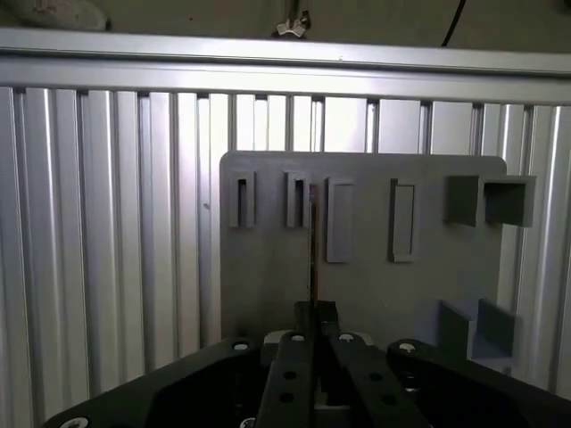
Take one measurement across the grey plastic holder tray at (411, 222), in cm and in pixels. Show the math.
Real span ~ 20.6 cm
Edge pixels: (221, 231), (499, 263)
Apparent span = sqrt((499 - 221)**2 + (263 - 231)**2) = 280 px
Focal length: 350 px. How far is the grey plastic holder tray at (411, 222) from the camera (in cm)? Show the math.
Depth = focal length * real span / apparent span = 350 * 20.6 / 280 = 25.8 cm
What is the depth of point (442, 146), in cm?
25.5
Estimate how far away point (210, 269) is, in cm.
25.1
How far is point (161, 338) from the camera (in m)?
0.253
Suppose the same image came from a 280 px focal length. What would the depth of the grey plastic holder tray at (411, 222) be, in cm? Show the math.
Depth = focal length * real span / apparent span = 280 * 20.6 / 280 = 20.6 cm
